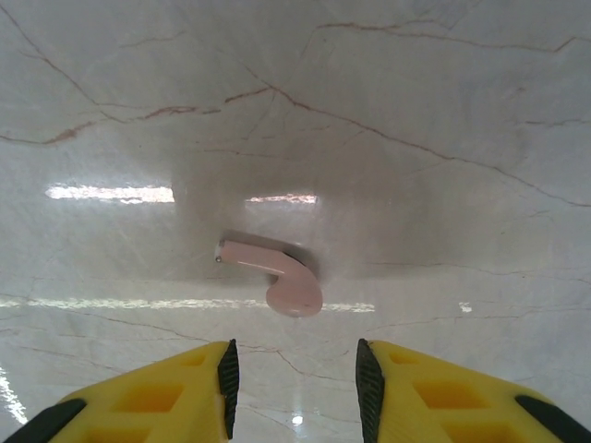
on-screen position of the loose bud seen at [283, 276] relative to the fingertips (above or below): above
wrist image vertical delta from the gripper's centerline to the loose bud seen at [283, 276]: up by 1.5 centimetres
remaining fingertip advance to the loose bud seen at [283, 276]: 1.6 centimetres
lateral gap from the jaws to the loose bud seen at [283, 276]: left by 0.4 centimetres
